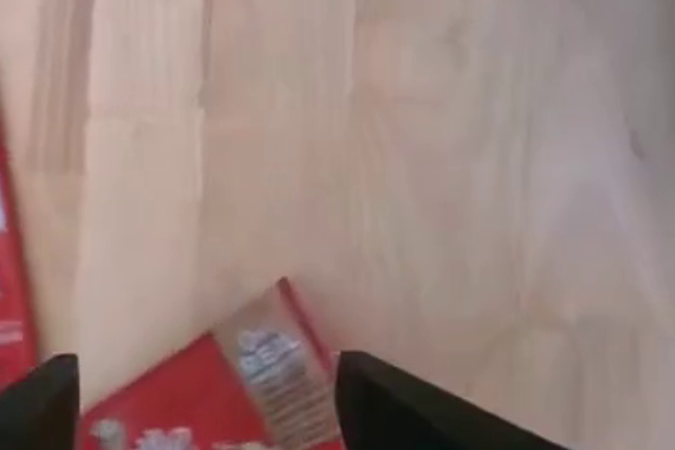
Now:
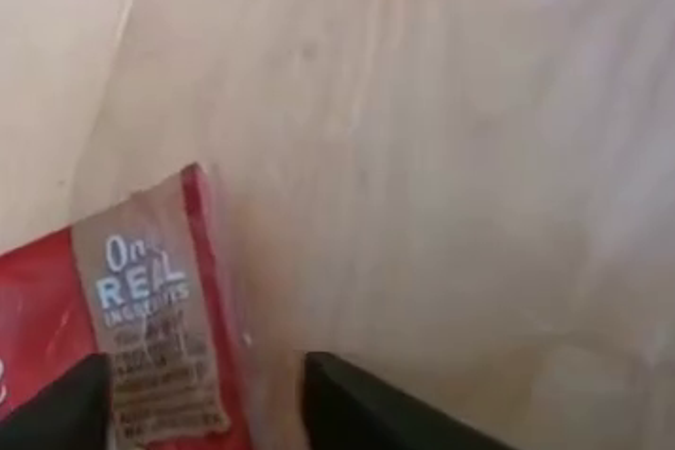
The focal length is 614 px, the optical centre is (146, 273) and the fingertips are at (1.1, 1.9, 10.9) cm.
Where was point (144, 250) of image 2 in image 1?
[266, 334]
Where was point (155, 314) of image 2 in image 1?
[285, 372]
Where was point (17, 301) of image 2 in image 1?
[186, 387]
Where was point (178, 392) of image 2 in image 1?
[313, 415]
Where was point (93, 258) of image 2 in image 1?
[232, 347]
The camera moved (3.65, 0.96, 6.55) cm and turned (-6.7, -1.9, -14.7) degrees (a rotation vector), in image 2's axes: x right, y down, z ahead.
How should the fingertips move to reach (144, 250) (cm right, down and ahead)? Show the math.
Same point in image 1: (266, 334)
Lens distortion: small
Without the rotation = (266, 334) rotated by (6.7, 1.9, 14.7) degrees = (276, 294)
Shift in x = 276 - 144 = 132 px
Pixels from centre = 276 - 146 = 130 px
Depth = (focal length * move right - pixels from centre * move ahead) / shift = (614 * 3.65 - 130 * 6.55) / 132 = (2241.1 - 851.5) / 132 = 1389.6 / 132 = 10.5 cm
Right of the camera = (x - centre x) * depth / focal length = (144 - 146) * 10.5 / 614 = 0.0 cm
Down from the camera = (y - centre y) * depth / focal length = (250 - 273) * 10.5 / 614 = -0.4 cm
Offset = (right, down, depth) - fingertips = (0.0, -0.4, 10.5) - (1.1, 1.9, 10.9) = (-1.1, -2.3, -0.4) cm
Would the fingertips close on that exact spot? no
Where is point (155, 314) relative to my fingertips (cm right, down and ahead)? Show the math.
Same point in image 1: (285, 372)
Lens distortion: small
Without the rotation = (285, 372) rotated by (6.7, 1.9, 14.7) degrees = (284, 335)
Shift in x = 284 - 155 = 129 px
Pixels from centre = 284 - 146 = 138 px
Depth = (focal length * move right - pixels from centre * move ahead) / shift = (614 * 3.65 - 138 * 6.55) / 129 = (2241.1 - 903.9) / 129 = 1337.2 / 129 = 10.4 cm
Right of the camera = (x - centre x) * depth / focal length = (155 - 146) * 10.4 / 614 = 0.2 cm
Down from the camera = (y - centre y) * depth / focal length = (314 - 273) * 10.4 / 614 = 0.7 cm
Offset = (right, down, depth) - fingertips = (0.2, 0.7, 10.4) - (1.1, 1.9, 10.9) = (-0.9, -1.2, -0.5) cm
Would the fingertips close on that exact spot? maybe
